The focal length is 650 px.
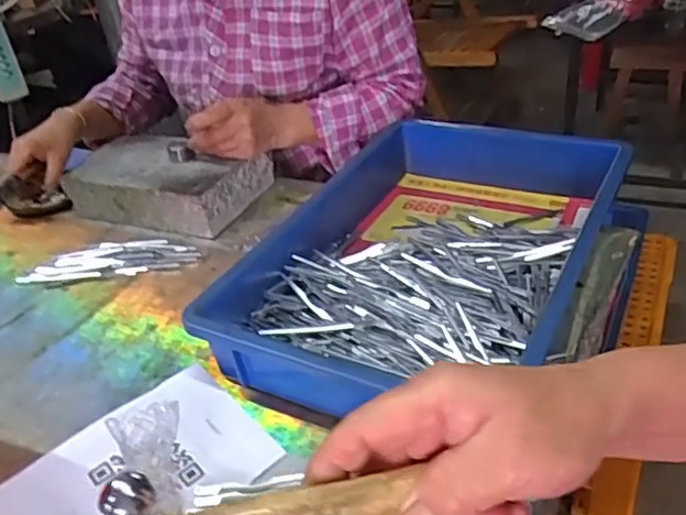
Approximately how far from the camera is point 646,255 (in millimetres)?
1045

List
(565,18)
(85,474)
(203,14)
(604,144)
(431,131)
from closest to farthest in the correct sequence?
(85,474) < (604,144) < (431,131) < (203,14) < (565,18)

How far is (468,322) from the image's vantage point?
0.55m

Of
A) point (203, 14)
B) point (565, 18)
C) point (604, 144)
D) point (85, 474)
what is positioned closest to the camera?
point (85, 474)

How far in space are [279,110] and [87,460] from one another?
48.5 centimetres

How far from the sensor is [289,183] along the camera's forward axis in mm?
860

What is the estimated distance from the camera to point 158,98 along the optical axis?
3.407 ft

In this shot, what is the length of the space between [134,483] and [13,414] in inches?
17.36

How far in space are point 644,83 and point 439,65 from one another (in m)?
0.57

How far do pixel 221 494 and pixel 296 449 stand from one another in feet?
0.22

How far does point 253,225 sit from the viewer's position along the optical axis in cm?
80.1

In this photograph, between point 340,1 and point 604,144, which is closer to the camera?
point 604,144

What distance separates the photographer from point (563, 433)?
9.35 inches

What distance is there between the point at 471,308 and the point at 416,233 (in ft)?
0.53

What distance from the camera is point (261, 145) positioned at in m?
0.82

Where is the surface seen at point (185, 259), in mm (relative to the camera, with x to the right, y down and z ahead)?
(-182, 2, 743)

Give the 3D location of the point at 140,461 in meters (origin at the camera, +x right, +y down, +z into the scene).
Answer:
(-0.148, 0.148, 0.470)

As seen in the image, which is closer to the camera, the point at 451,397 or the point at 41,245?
the point at 451,397

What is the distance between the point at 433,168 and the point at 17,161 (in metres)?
0.56

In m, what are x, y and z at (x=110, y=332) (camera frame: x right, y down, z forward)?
(-0.233, 0.075, 0.647)

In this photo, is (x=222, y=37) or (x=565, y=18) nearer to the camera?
(x=222, y=37)

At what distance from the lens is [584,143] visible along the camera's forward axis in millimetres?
690

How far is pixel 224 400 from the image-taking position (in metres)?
0.55
